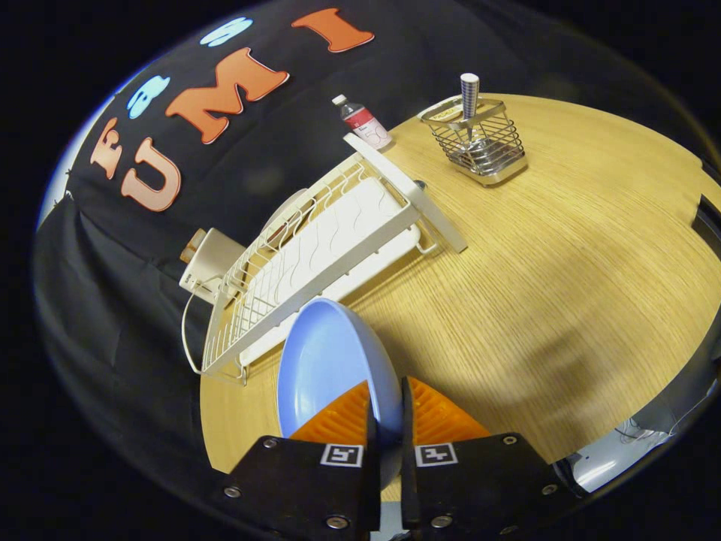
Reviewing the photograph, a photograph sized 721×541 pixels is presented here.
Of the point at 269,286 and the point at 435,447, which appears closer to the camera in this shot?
the point at 435,447

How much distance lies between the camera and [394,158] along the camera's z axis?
17.65 inches

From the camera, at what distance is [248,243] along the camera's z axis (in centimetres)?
83.1

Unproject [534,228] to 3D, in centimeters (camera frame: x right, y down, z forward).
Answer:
(14.8, -4.4, 17.1)

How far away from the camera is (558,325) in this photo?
4.67 inches

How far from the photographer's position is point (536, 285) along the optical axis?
0.146 metres

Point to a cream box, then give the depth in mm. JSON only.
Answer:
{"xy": [209, 263], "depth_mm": 500}

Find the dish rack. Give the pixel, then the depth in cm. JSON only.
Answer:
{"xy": [321, 248], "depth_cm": 38.0}

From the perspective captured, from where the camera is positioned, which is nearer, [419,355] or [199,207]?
[419,355]

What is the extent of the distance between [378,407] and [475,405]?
82 millimetres

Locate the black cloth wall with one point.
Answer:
(110, 248)

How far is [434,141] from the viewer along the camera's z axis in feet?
1.306

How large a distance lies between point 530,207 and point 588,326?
0.139 meters

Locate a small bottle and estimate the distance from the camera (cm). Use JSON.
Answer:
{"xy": [362, 120], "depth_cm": 41.2}

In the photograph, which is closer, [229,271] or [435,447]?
[435,447]

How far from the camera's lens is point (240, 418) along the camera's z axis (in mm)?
306

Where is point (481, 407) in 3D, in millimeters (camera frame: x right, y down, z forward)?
(77, 103, 122)

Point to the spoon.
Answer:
(469,102)

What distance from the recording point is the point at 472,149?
20.7 cm

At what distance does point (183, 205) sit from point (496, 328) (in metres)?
0.940

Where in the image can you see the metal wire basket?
[482,146]

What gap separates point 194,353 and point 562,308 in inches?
40.17

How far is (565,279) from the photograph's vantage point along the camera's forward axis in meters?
0.131
